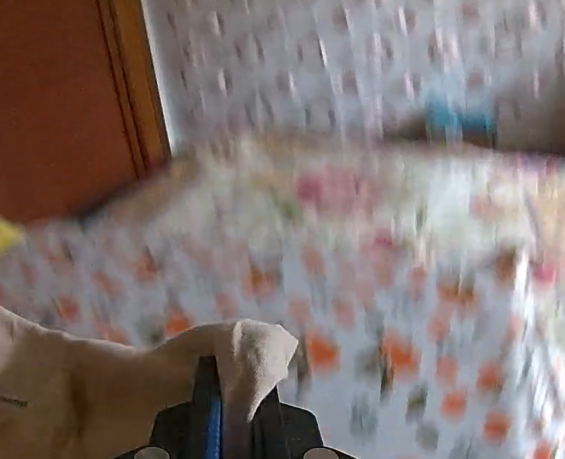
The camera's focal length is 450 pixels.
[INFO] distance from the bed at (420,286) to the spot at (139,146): 127 centimetres.
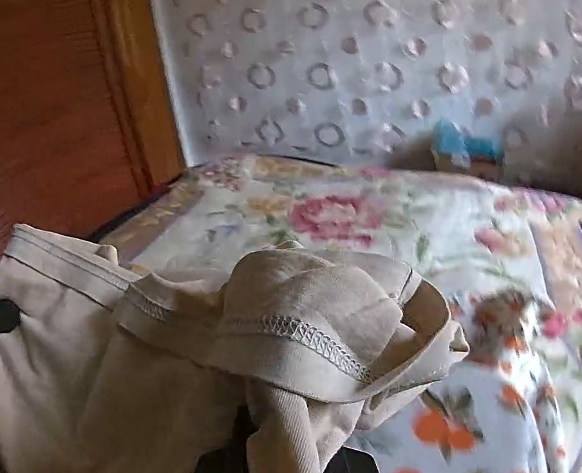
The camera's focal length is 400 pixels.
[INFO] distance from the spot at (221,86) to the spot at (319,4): 66 centimetres.
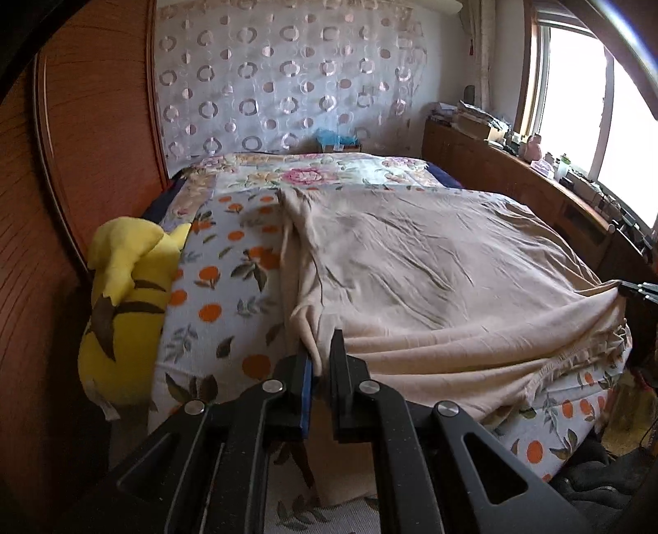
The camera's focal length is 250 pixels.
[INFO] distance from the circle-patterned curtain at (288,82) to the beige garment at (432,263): 186 centimetres.
